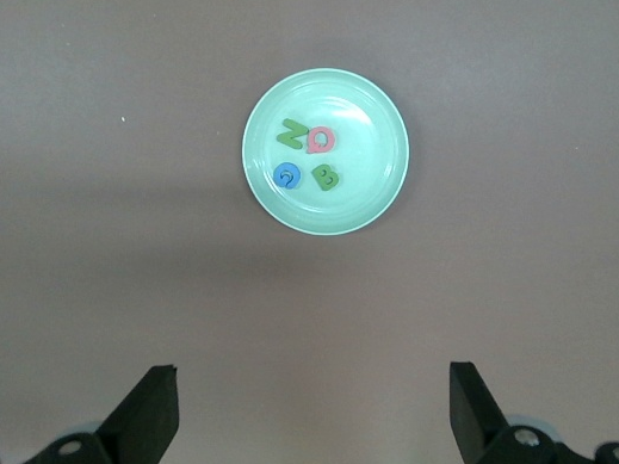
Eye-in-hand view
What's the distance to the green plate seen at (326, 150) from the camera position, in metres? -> 0.563 metres.
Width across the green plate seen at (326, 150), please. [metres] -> 0.196 metres.
